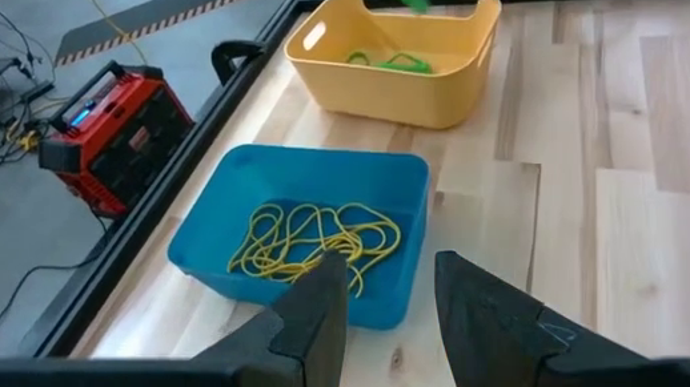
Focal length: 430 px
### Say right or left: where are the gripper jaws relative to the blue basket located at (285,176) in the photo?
right

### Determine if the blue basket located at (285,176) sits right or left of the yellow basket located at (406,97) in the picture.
left

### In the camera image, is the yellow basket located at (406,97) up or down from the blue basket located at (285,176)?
up

